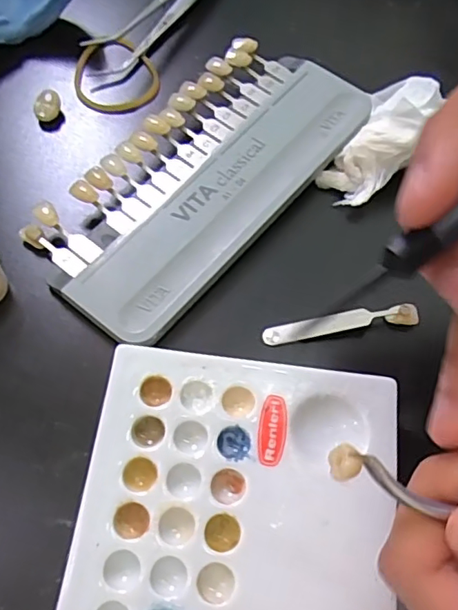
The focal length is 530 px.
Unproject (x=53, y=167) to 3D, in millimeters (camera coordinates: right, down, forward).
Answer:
(-123, -94, 389)

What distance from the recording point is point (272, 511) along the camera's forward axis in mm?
152

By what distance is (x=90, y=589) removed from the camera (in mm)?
139

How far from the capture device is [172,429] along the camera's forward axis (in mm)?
164

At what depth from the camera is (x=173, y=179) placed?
8.70 inches

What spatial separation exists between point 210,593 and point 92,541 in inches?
1.44

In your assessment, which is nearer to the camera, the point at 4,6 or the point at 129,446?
the point at 129,446

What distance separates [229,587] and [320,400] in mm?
64

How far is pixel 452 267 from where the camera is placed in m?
0.119

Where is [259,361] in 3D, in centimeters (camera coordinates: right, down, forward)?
(1.0, 1.9, 17.7)

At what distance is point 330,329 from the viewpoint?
19.3 cm

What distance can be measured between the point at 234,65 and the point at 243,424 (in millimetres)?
161

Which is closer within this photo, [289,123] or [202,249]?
[202,249]

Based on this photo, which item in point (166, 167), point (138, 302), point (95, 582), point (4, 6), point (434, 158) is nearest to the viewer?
point (434, 158)

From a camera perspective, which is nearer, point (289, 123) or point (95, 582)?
point (95, 582)

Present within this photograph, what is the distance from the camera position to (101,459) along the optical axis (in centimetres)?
15.7

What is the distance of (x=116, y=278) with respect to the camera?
0.644 feet

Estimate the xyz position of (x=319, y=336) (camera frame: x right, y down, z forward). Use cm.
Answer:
(3.3, 1.2, 19.3)

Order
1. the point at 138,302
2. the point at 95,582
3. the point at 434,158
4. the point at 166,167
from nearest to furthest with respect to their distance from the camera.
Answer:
the point at 434,158, the point at 95,582, the point at 138,302, the point at 166,167

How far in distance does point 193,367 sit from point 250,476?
0.040 metres

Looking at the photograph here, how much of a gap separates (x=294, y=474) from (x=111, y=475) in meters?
0.056

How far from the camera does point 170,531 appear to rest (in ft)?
0.492
